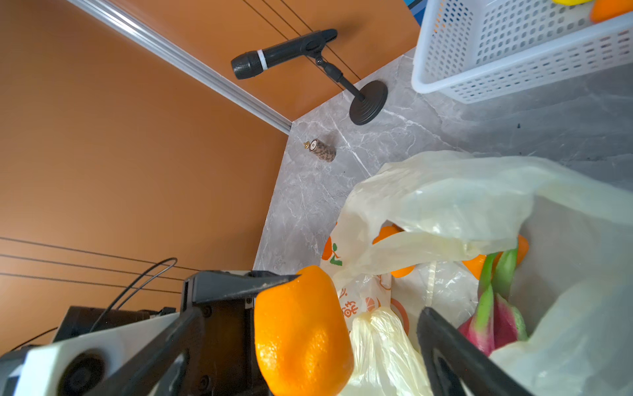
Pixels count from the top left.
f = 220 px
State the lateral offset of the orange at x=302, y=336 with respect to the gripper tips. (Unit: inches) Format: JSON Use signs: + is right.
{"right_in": -0.1}
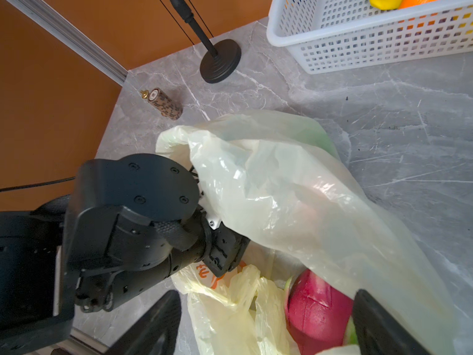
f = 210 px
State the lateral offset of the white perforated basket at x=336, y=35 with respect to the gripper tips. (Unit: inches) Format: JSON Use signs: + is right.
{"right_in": 3.9}
